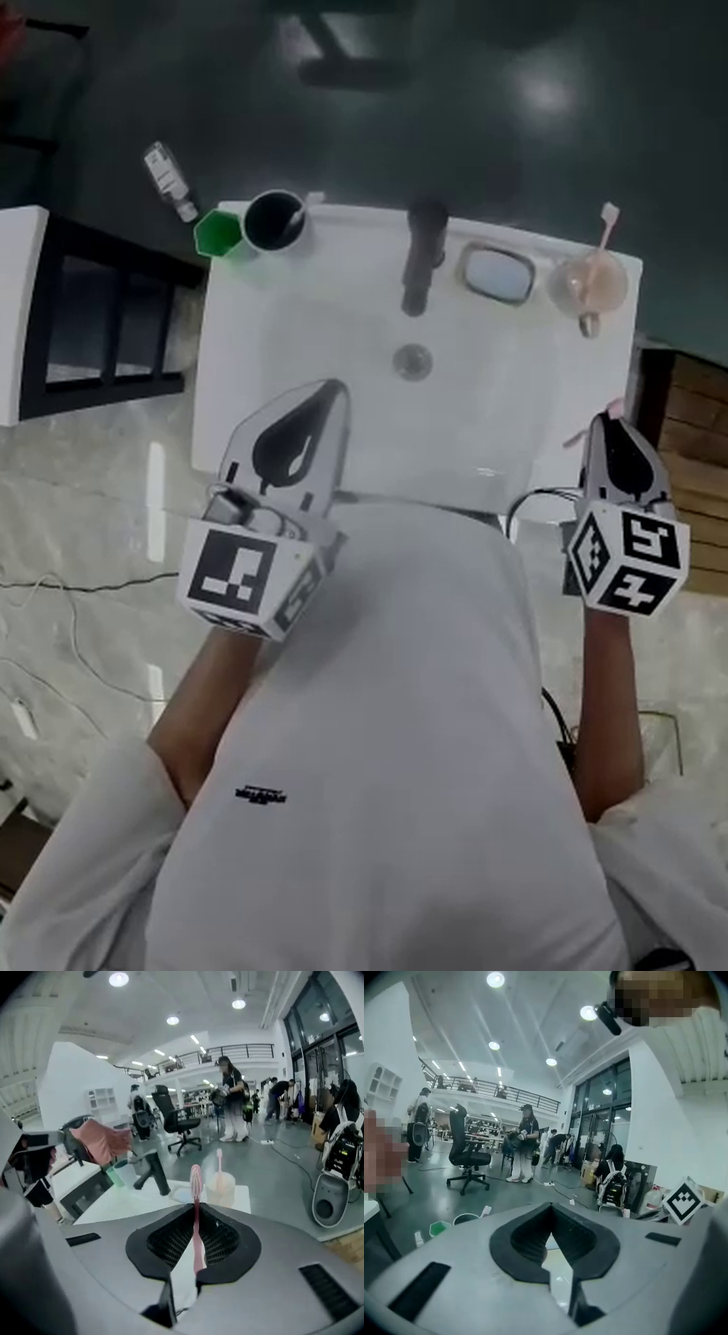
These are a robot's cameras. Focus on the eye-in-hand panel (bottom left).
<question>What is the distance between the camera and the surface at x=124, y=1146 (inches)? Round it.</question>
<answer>It's roughly 61 inches from the lens.</answer>
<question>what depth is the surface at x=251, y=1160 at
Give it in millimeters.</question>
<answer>1219 millimeters.</answer>
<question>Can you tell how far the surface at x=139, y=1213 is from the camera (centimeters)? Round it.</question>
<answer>About 34 centimeters.</answer>
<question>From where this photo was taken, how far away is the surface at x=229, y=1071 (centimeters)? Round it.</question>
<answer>Its depth is about 133 centimeters.</answer>
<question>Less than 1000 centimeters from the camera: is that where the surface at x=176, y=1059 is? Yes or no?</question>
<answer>Yes.</answer>
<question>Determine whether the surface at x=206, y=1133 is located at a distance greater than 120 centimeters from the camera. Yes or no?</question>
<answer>Yes.</answer>
